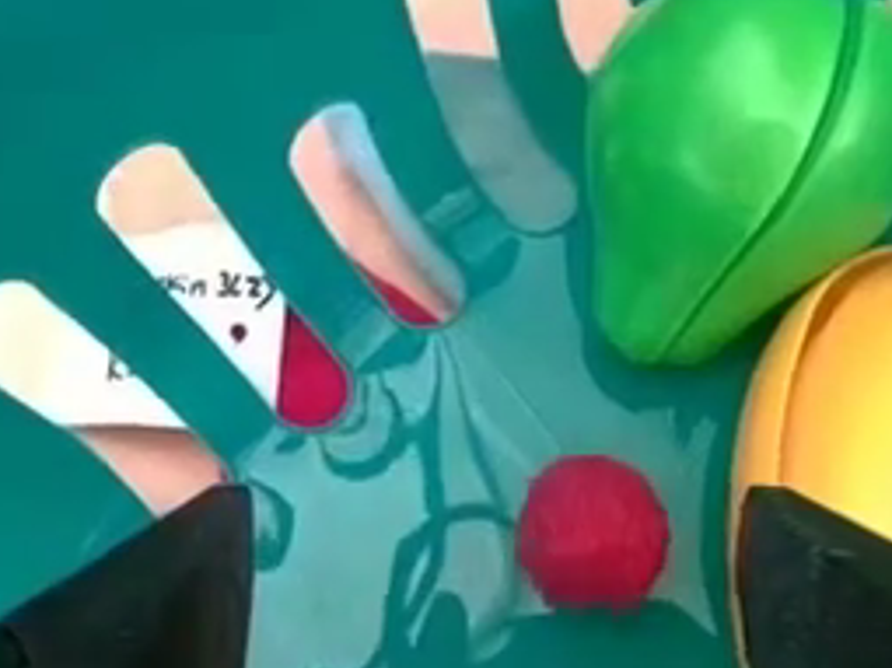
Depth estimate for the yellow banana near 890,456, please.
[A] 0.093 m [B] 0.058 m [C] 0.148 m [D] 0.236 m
[C] 0.148 m
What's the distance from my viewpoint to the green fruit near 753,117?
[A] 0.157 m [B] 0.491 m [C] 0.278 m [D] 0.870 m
[A] 0.157 m
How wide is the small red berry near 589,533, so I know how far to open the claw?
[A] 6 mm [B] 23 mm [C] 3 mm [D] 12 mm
[B] 23 mm
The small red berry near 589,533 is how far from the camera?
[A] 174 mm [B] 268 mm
[A] 174 mm
